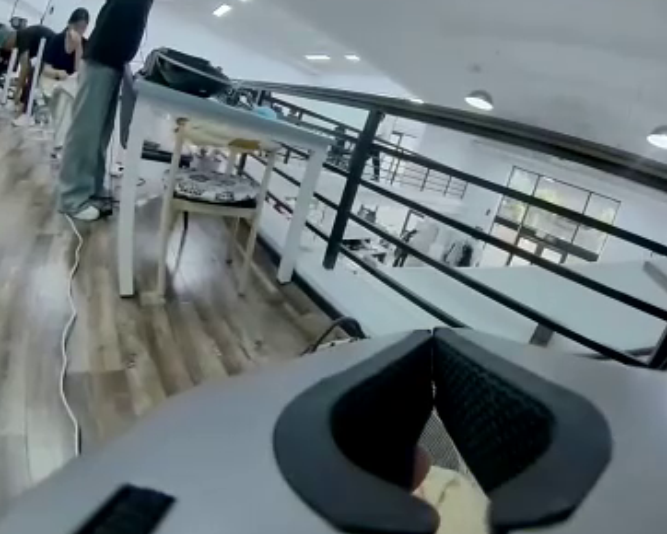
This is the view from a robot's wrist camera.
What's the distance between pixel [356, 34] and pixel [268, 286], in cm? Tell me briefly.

A string stretched from pixel [356, 34] to pixel [268, 286] would measure 405.1 cm.

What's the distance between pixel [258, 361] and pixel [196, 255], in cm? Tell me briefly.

A string stretched from pixel [258, 361] to pixel [196, 255] would measure 76.9 cm.

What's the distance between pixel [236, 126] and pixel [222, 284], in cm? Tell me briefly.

A string stretched from pixel [236, 126] to pixel [222, 284] would measure 72.7 cm.

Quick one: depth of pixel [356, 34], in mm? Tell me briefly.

Along the camera's viewing axis, pixel [356, 34] is 3333 mm out.

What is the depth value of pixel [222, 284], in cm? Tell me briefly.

The distance from the camera to pixel [222, 284] is 136.7 cm.

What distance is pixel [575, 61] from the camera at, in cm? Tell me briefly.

Pixel [575, 61] has a depth from the camera of 250.1 cm.

